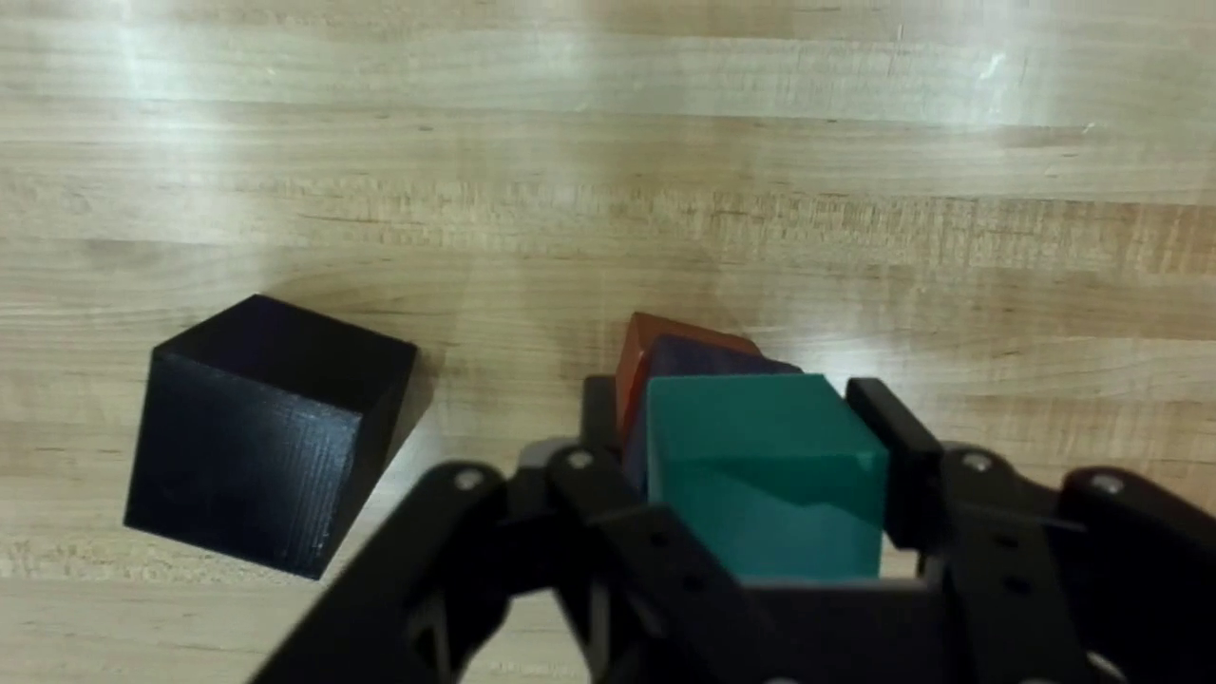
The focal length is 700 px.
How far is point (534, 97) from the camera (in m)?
0.253
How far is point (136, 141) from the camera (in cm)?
25.9
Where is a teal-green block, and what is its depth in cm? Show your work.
Pixel: (766, 452)
Opposite edges: (650, 477), (885, 477)
Span in pixels = 885 - 650 = 235 px
Actual span: about 4.8 cm
Depth = focal length * actual span / span in pixels = 700 * 4.8 / 235 = 14.3 cm
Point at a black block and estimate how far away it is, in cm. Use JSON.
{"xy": [276, 381], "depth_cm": 21.9}
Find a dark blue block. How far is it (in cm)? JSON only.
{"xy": [681, 357], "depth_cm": 21.6}
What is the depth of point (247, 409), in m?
0.216
